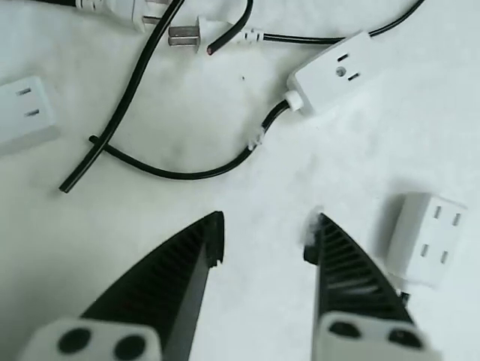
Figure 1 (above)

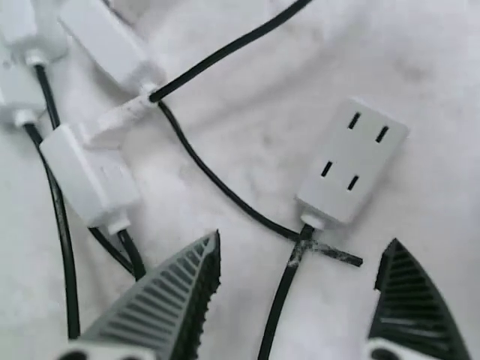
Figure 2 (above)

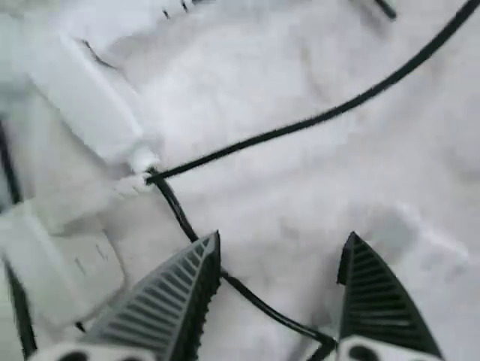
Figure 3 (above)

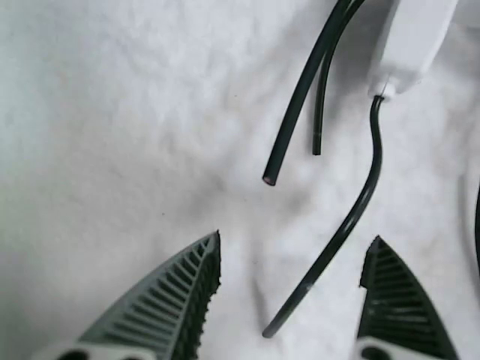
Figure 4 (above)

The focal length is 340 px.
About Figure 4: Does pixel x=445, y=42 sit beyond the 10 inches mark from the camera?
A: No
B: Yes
A: No
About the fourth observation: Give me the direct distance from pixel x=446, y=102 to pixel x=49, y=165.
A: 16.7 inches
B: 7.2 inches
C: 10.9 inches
B: 7.2 inches
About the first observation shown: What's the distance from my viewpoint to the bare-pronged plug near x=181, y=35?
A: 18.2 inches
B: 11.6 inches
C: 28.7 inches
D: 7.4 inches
D: 7.4 inches
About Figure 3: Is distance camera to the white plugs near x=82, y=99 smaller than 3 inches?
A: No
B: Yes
A: No
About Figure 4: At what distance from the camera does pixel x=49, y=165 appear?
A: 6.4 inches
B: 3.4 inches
A: 6.4 inches
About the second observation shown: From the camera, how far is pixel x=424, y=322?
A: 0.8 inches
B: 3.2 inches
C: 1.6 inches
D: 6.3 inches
B: 3.2 inches
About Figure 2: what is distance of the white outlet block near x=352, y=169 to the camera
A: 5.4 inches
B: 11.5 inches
A: 5.4 inches
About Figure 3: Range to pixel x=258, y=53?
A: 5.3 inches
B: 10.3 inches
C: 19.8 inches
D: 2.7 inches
A: 5.3 inches
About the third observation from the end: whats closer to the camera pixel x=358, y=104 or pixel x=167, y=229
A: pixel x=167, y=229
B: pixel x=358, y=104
B: pixel x=358, y=104
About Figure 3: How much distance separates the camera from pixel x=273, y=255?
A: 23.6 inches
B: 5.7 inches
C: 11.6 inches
B: 5.7 inches
